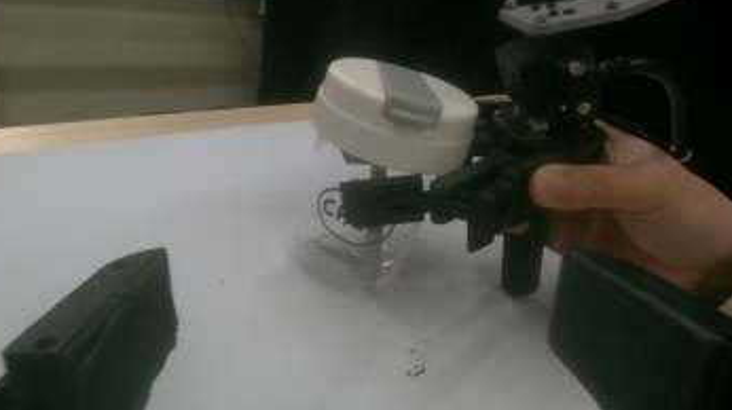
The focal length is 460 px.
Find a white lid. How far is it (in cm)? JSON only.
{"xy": [394, 115], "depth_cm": 20.1}
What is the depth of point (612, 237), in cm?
23.9
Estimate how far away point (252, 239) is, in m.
0.30
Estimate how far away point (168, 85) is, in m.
1.59
